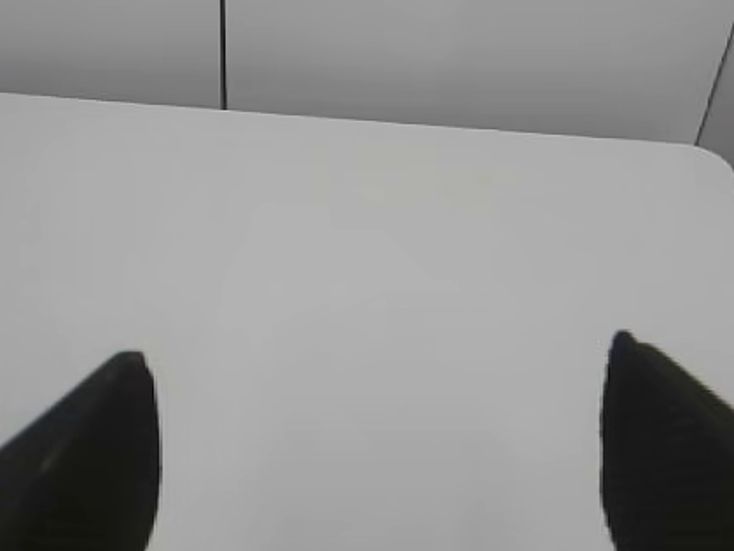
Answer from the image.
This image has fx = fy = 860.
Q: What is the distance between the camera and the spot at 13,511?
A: The spot at 13,511 has a depth from the camera of 8.1 cm.
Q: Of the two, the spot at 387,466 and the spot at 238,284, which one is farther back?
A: Comparing the spot at 238,284 and the spot at 387,466, the more distant object is the spot at 238,284.
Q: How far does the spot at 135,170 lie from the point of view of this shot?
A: From the lens, the spot at 135,170 is about 53.0 cm away.
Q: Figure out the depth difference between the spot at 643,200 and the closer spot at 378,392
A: Measured from the camera, the spot at 643,200 sits behind the spot at 378,392 by 15.4 cm.
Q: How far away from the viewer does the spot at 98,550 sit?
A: From the lens, the spot at 98,550 is about 9.8 cm away.
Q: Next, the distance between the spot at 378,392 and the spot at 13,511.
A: The actual distance between the spot at 378,392 and the spot at 13,511 is close to 32.5 cm.
